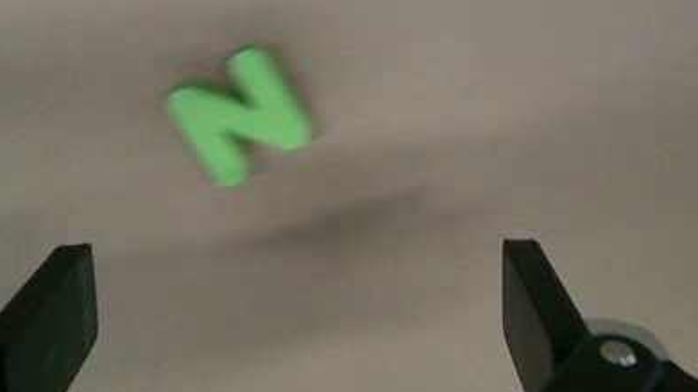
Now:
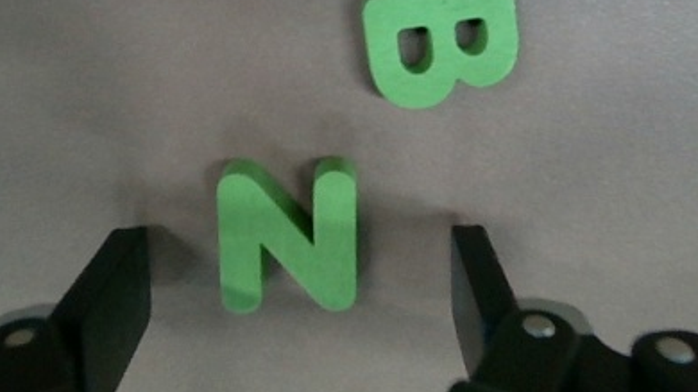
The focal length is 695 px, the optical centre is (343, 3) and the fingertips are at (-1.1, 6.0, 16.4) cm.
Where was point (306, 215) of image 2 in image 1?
[243, 92]
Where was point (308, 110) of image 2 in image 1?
[203, 24]
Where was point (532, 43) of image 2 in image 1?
out of view
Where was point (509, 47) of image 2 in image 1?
out of view
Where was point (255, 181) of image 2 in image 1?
[194, 91]
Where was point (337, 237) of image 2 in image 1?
[273, 94]
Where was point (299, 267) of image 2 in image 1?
[257, 130]
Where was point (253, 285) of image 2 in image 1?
[232, 159]
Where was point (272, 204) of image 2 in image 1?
[215, 99]
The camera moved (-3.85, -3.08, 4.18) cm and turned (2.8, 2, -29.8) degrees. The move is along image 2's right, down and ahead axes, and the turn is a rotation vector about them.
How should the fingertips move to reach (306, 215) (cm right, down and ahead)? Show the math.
Same point in image 1: (243, 92)
Lens distortion: small
Corrected for the turn = (243, 92) rotated by (-2.8, -2, 29.8) degrees = (178, 57)
Shift in y = 57 - 215 = -158 px
Pixels from centre = 57 - 3 = 54 px
Depth = (focal length * move down - pixels from centre * move ahead) / shift = (695 * (-3.08) - 54 * 4.18) / (-158) = (-2140.6 - 225.72) / (-158) = -2366.32 / (-158) = 15.0 cm
Right of the camera = (x - centre x) * depth / focal length = (306 - 343) * 15.0 / 695 = -0.8 cm
Down from the camera = (y - centre y) * depth / focal length = (215 - 3) * 15.0 / 695 = 4.6 cm
From the fingertips = (right, down, depth) - fingertips = (-0.8, 4.6, 15.0) - (-1.1, 6.0, 16.4) = (0.3, -1.4, -1.4) cm
Would the fingertips close on that exact spot? maybe
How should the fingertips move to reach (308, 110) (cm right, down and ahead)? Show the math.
Same point in image 1: (203, 24)
Lens distortion: small
Corrected for the turn = (203, 24) rotated by (-2.8, -2, 29.8) degrees = (178, -22)
Shift in y = -22 - 110 = -132 px
Pixels from centre = -22 - 3 = -25 px
Depth = (focal length * move down - pixels from centre * move ahead) / shift = (695 * (-3.08) - (-25) * 4.18) / (-132) = (-2140.6 - (-104.5)) / (-132) = -2036.1 / (-132) = 15.4 cm
Right of the camera = (x - centre x) * depth / focal length = (308 - 343) * 15.4 / 695 = -0.8 cm
Down from the camera = (y - centre y) * depth / focal length = (110 - 3) * 15.4 / 695 = 2.4 cm
From the fingertips = (right, down, depth) - fingertips = (-0.8, 2.4, 15.4) - (-1.1, 6.0, 16.4) = (0.3, -3.6, -1.0) cm
Would the fingertips close on that exact spot? no
